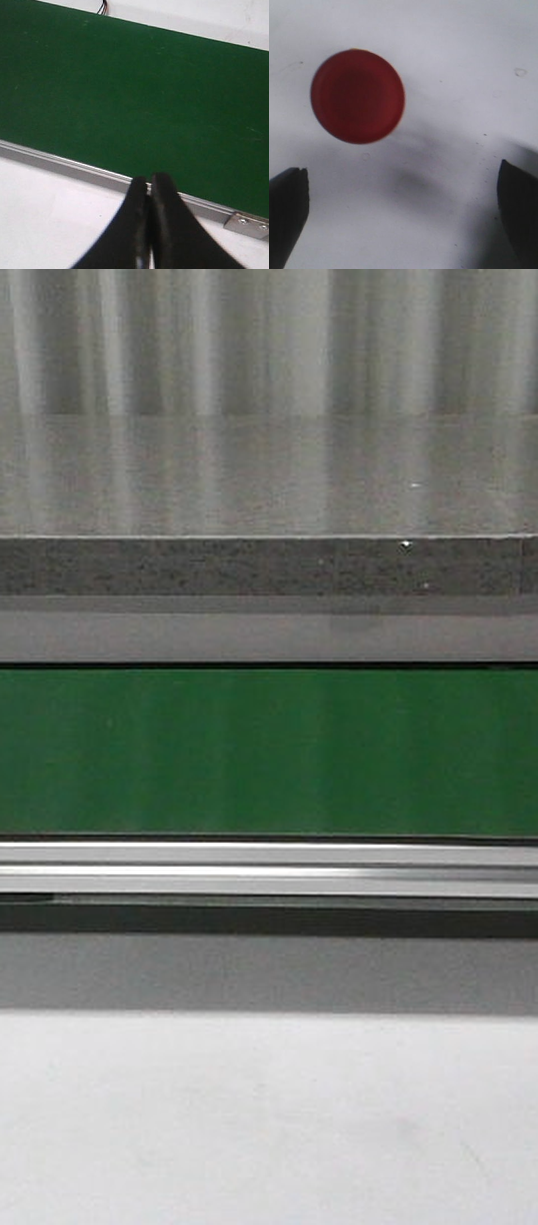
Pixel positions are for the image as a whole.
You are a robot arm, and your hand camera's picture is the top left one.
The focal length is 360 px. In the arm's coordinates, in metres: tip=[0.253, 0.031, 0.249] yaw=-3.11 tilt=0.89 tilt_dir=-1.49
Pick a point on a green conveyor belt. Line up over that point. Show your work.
Green conveyor belt: at (135, 84)
Where the gripper would land: (168, 264)
Offset right in the image ≈ -0.020 m
Offset up in the image ≈ 0.146 m
Image right, in the arm's axes = (cos(yaw), sin(yaw)) = (cos(-3.11), sin(-3.11)) = (-1.000, -0.032)
Image up, in the arm's axes = (-sin(yaw), cos(yaw)) = (0.032, -1.000)
Move = offset right × image right + offset up × image up = -0.020 × (-1.000, -0.032) + 0.146 × (0.032, -1.000) = (0.025, -0.145) m
Goal = tip + move = (0.253, 0.031) + (0.025, -0.145) = (0.278, -0.114) m
Length of the move = √(0.025² + (-0.145)²) = 0.147 m
Lined up already (within 0.02 m)? 0.147 ≥ 0.02, so no
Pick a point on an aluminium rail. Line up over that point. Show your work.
Aluminium rail: at (47, 157)
Where the gripper would land: (168, 264)
Offset right in the image ≈ -0.094 m
Offset up in the image ≈ 0.084 m
Image right, in the arm's axes = (cos(yaw), sin(yaw)) = (cos(-3.11), sin(-3.11)) = (-1.000, -0.032)
Image up, in the arm's axes = (-sin(yaw), cos(yaw)) = (0.032, -1.000)
Move = offset right × image right + offset up × image up = -0.094 × (-1.000, -0.032) + 0.084 × (0.032, -1.000) = (0.097, -0.081) m
Goal = tip + move = (0.253, 0.031) + (0.097, -0.081) = (0.350, -0.050) m
Length of the move = √(0.097² + (-0.081)²) = 0.126 m
Lined up already (within 0.02 m)? 0.126 ≥ 0.02, so no
